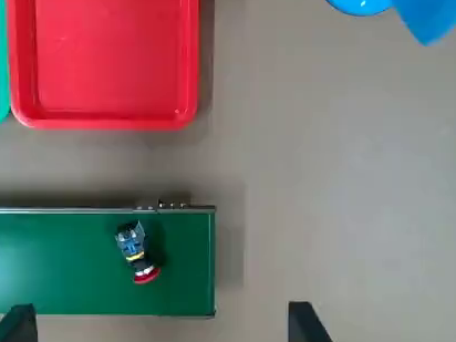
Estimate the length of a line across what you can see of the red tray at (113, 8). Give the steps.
Physical size: about 25.8 cm
Opposite edges: (8, 8), (197, 8)
Size in the image = 197 - 8 = 189 px
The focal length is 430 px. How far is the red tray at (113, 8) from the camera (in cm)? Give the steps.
Depth = focal length * physical size / size in the image = 430 * 25.8 / 189 = 58.7 cm
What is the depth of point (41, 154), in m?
0.643
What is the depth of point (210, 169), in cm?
64.5
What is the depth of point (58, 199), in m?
0.653
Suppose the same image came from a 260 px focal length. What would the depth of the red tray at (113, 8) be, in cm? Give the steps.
Depth = focal length * physical size / size in the image = 260 * 25.8 / 189 = 35.5 cm
